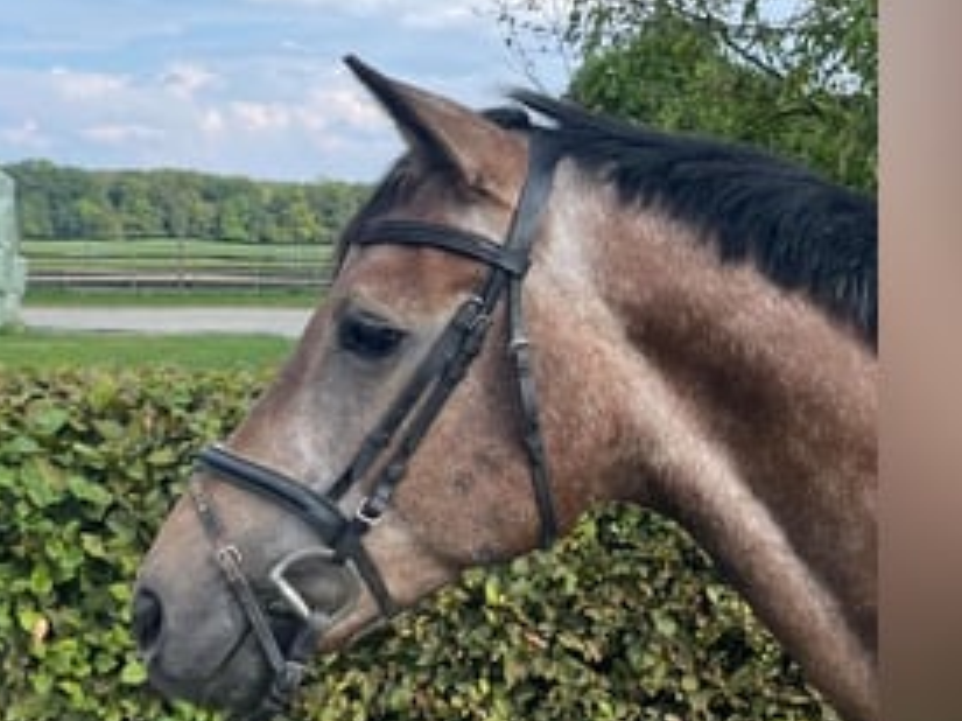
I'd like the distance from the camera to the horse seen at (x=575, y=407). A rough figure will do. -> About 1.7 meters from the camera.
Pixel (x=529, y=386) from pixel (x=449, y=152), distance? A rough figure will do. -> Roughly 0.2 meters.
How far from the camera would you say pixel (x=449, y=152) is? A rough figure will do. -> Maybe 1.7 meters.
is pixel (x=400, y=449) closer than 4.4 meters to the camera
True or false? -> True.
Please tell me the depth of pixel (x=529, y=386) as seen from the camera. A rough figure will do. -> I'd estimate 1.7 meters.
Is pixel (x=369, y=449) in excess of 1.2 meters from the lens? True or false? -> True.
